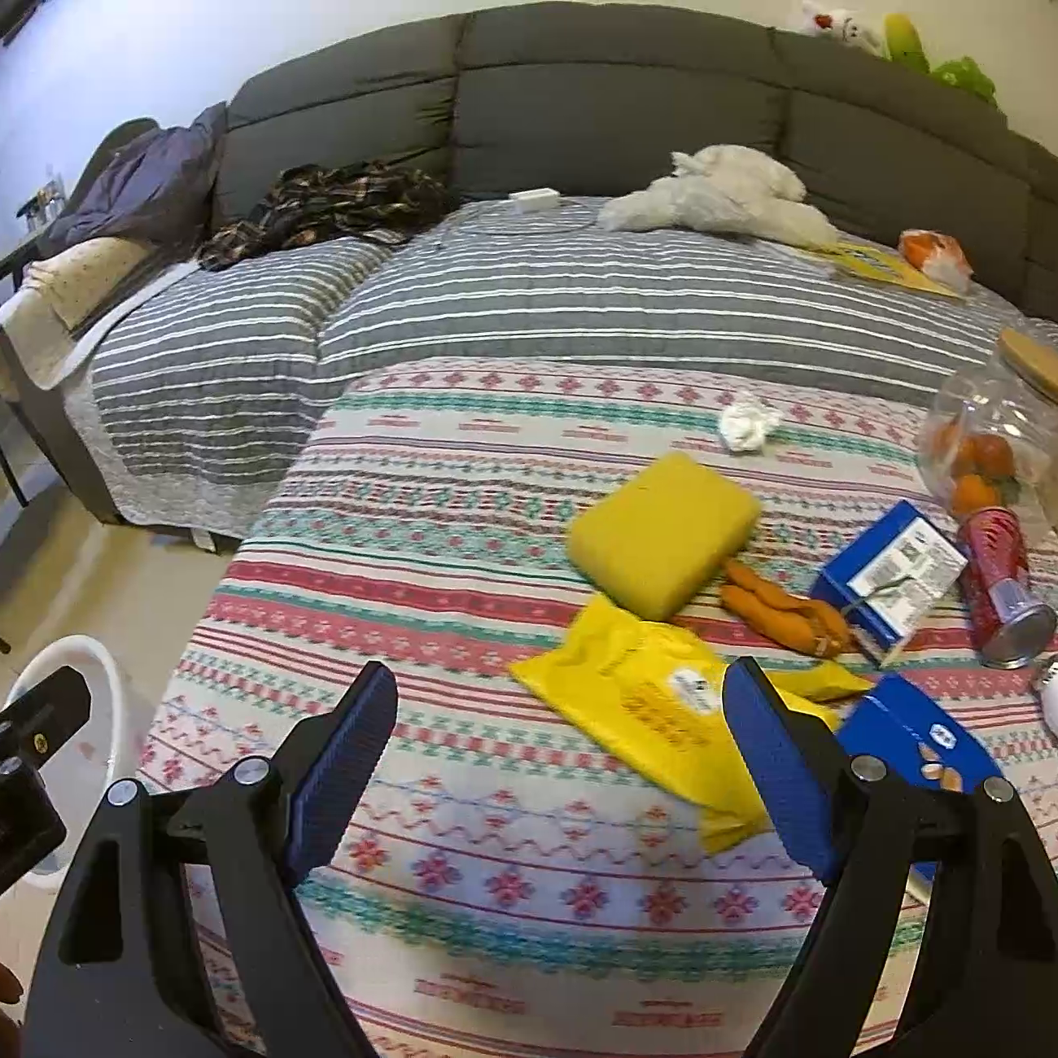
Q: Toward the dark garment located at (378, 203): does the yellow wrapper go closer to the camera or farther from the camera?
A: Farther
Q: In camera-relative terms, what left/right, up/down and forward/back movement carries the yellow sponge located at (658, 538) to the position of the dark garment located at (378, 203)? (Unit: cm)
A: Left by 31.3 cm, up by 49.1 cm, forward by 35.5 cm
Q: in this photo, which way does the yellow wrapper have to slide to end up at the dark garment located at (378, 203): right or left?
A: Left
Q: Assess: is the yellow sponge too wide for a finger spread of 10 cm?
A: No
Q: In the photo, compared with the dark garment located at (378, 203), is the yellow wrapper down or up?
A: Down
